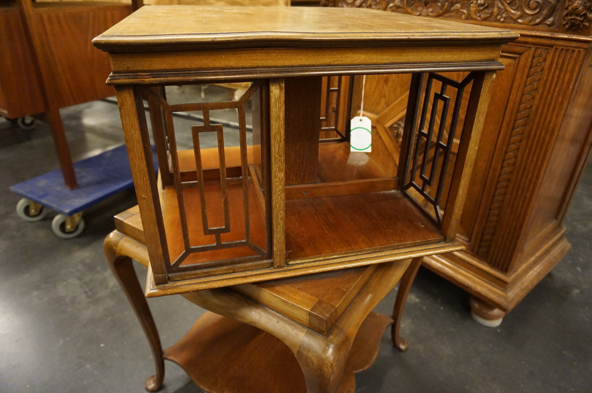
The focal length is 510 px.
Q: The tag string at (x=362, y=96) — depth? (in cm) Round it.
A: Somewhere near 78 cm.
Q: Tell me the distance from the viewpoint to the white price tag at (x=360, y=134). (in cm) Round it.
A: Roughly 75 cm from the viewpoint.
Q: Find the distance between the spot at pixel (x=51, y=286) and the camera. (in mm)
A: 1069 mm, roughly.
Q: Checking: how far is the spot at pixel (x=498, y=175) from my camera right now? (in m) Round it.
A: 0.87 m from the camera.
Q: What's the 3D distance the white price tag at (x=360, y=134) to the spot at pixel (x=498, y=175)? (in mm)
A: 281 mm
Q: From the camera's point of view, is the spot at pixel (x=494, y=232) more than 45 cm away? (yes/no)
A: yes
